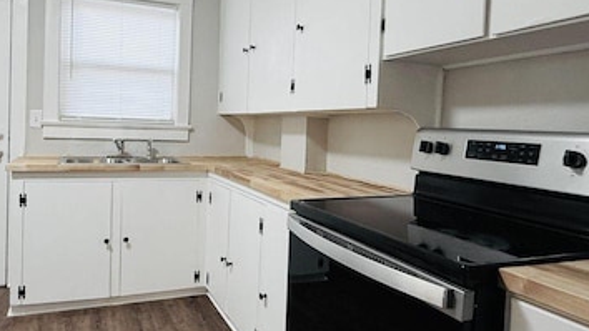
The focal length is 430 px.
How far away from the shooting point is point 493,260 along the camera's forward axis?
3.07 ft

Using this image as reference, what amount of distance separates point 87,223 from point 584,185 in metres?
2.34

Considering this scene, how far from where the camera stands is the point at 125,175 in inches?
99.3

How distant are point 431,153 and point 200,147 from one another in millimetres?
2111

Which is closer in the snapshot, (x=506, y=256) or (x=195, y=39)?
(x=506, y=256)

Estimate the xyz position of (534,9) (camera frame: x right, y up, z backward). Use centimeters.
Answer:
(59, 39, -114)

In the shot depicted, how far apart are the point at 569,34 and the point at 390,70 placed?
0.57m

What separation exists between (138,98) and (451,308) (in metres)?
2.73

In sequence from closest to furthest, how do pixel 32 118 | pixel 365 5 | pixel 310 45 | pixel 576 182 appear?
1. pixel 576 182
2. pixel 365 5
3. pixel 310 45
4. pixel 32 118

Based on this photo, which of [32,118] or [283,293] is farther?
[32,118]

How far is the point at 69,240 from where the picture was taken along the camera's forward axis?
2.42 m

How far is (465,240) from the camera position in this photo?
1.11 m

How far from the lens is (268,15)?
2.45 meters

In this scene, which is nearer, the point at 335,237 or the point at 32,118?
the point at 335,237

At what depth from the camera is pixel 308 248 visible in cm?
142

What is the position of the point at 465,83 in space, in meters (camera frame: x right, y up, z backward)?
(0.63, 0.31, -1.73)

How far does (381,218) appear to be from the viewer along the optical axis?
129 centimetres

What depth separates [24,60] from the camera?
267 cm

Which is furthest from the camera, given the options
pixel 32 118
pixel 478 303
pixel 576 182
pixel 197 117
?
pixel 197 117

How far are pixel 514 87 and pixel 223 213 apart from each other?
5.09 feet

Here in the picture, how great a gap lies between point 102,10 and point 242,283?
214cm

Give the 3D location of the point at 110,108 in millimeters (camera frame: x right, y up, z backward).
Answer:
(-1344, 412, -2993)

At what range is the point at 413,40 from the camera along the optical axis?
4.87 feet
